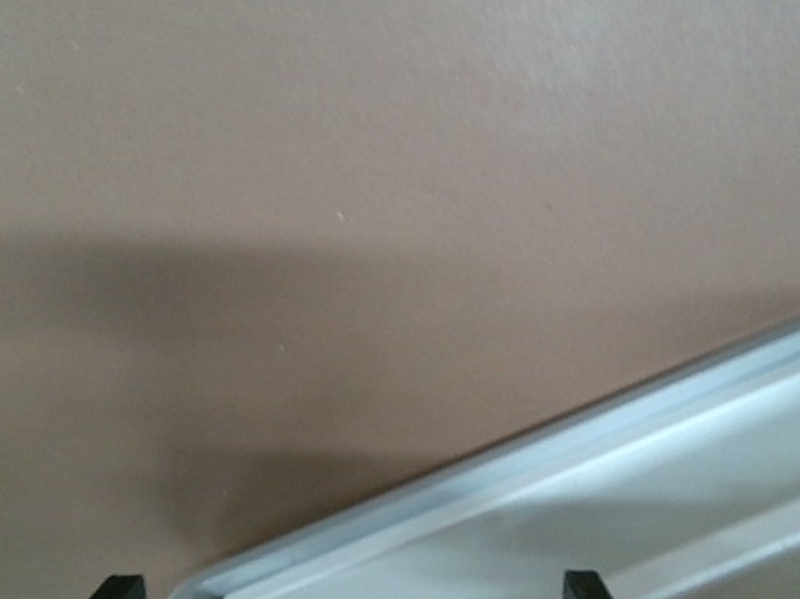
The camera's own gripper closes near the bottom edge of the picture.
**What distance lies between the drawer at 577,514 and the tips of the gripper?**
9.3 centimetres

